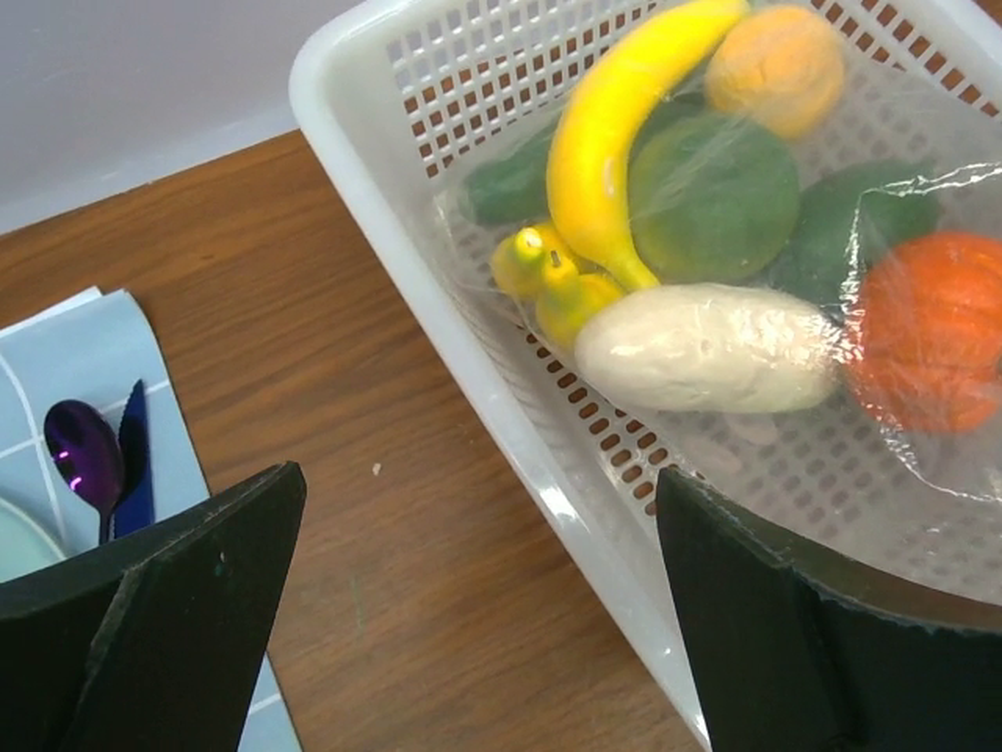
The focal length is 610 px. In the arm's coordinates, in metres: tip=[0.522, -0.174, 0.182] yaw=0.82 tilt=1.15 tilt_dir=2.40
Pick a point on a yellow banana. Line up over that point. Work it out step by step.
Yellow banana: pixel (659, 54)
Spot straight below the gripper: (498, 528)
Gap right in the image ≈ 0.072 m
Gap up in the image ≈ 0.192 m
Image right, in the arm's axes = (cos(yaw), sin(yaw)) = (cos(0.82), sin(0.82)) = (0.682, 0.731)
Image up, in the arm's axes = (-sin(yaw), cos(yaw)) = (-0.731, 0.682)
Move = gap right × image right + gap up × image up = 0.072 × (0.682, 0.731) + 0.192 × (-0.731, 0.682) = (-0.091, 0.184) m
Target = tip + move = (0.522, -0.174) + (-0.091, 0.184) = (0.431, 0.010) m
Distance to move = √((-0.091)² + 0.184²) = 0.205 m
Already lined up (within 0.02 m)? 0.205 ≥ 0.02, so no
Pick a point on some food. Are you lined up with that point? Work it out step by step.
Food: pixel (714, 184)
Spot straight below the gripper: (498, 528)
Gap right in the image ≈ 0.092 m
Gap up in the image ≈ 0.131 m
Image right, in the arm's axes = (cos(yaw), sin(yaw)) = (cos(0.82), sin(0.82)) = (0.682, 0.731)
Image up, in the arm's axes = (-sin(yaw), cos(yaw)) = (-0.731, 0.682)
Move = gap right × image right + gap up × image up = 0.092 × (0.682, 0.731) + 0.131 × (-0.731, 0.682) = (-0.033, 0.157) m
Target = tip + move = (0.522, -0.174) + (-0.033, 0.157) = (0.489, -0.017) m
Distance to move = √((-0.033)² + 0.157²) = 0.160 m
Lined up (within 0.02 m)? 0.160 ≥ 0.02, so no
